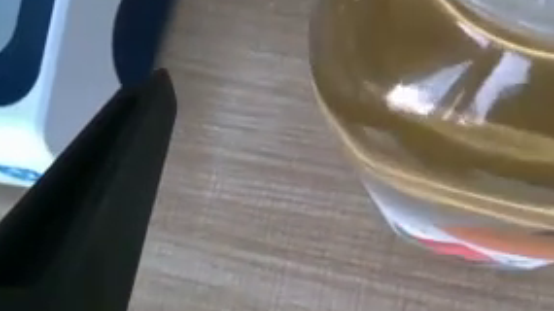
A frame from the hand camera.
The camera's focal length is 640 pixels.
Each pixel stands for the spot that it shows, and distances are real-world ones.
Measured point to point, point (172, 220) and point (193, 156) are 2.4 cm apart.
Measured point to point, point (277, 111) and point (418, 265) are 7.6 cm apart.
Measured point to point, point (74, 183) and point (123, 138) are 1.2 cm apart.
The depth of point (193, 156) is 24.2 cm.
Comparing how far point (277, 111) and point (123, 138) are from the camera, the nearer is point (123, 138).
